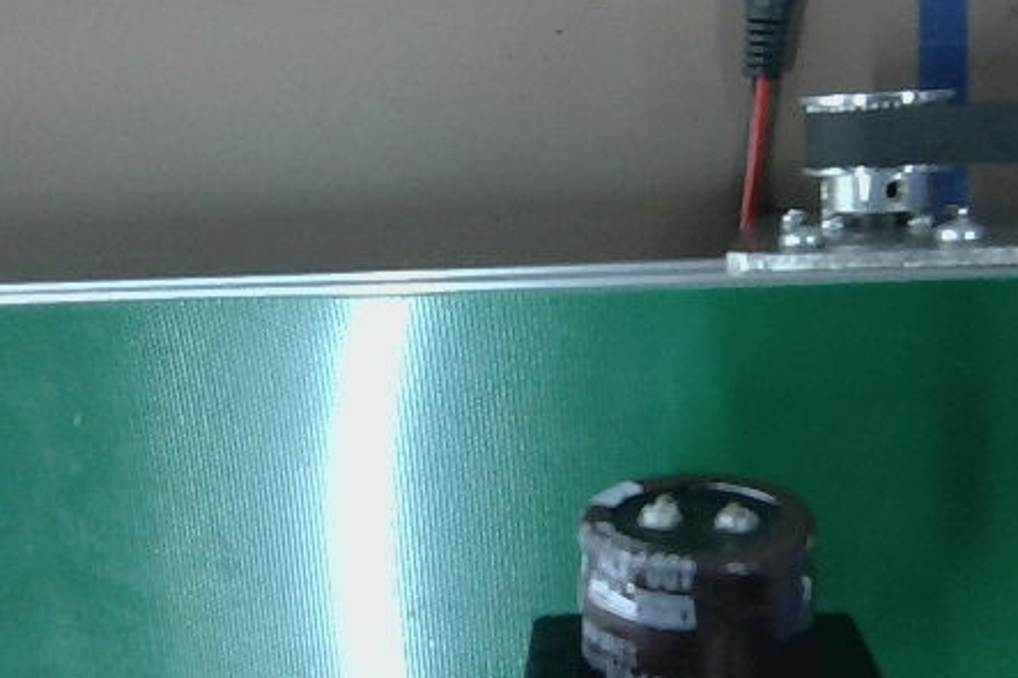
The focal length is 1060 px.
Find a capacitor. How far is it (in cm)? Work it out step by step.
Pixel: (695, 564)
Opposite edges: (581, 656), (797, 658)
Span in the image = sqrt((797 - 581)^2 + (658 - 656)^2) = 216 px
Real span: about 2.7 cm
Depth = focal length * real span / span in the image = 1060 * 2.7 / 216 = 13.2 cm
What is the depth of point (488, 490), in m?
0.19
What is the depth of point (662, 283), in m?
0.17
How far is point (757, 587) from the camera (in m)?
0.13
